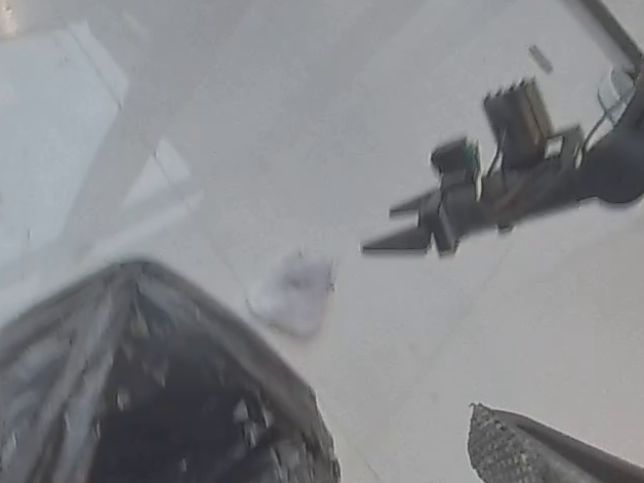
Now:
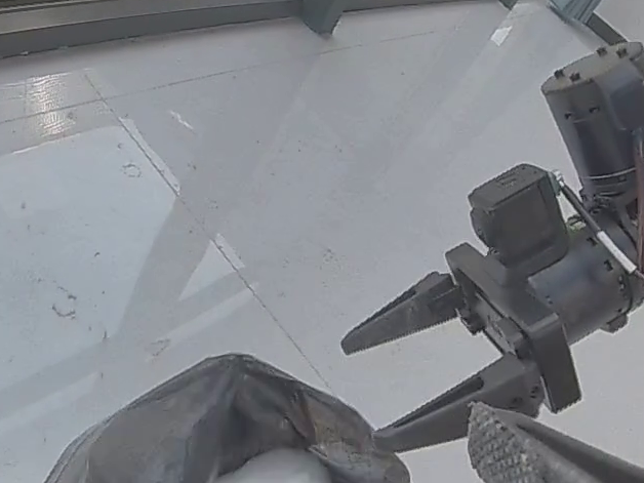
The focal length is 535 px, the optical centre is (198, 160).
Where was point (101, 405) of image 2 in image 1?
[28, 304]
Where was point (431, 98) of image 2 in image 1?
[391, 27]
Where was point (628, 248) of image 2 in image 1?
moved
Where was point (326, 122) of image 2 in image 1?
[281, 38]
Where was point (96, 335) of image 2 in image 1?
[28, 235]
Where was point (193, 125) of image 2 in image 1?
[144, 29]
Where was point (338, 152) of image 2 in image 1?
[290, 70]
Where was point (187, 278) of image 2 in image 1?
[123, 183]
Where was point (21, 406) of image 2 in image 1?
out of view
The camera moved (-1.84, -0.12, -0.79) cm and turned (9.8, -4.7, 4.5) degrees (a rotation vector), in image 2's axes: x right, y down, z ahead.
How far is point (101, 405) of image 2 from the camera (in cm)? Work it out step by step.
Same point in image 1: (28, 304)
Lens distortion: too large to triangulate
Depth by eye ≈ 53.1 cm
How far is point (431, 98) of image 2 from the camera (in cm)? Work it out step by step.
Same point in image 1: (391, 27)
Lens distortion: too large to triangulate
Depth by eye ≈ 127.2 cm
